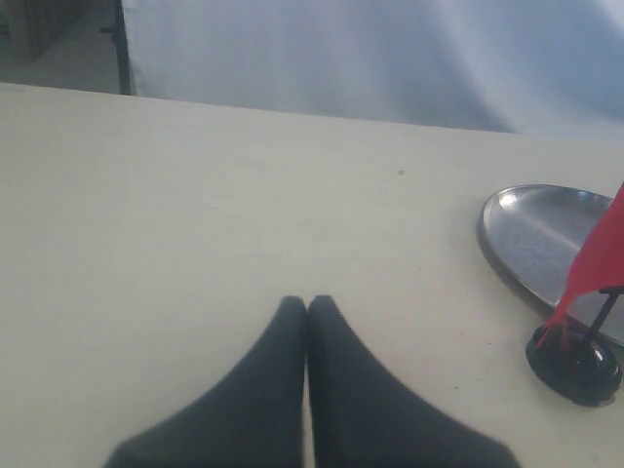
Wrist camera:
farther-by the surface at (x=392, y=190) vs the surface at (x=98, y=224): 4.8 in.
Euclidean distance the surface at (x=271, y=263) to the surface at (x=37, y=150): 11.4 in.
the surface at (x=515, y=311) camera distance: 15.7 in.
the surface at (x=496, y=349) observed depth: 14.2 in.
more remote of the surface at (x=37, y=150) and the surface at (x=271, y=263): The surface at (x=37, y=150).
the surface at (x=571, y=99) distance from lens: 34.0 in.
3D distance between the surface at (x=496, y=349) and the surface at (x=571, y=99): 26.4 in.
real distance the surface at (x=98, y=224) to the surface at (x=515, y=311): 14.2 in.
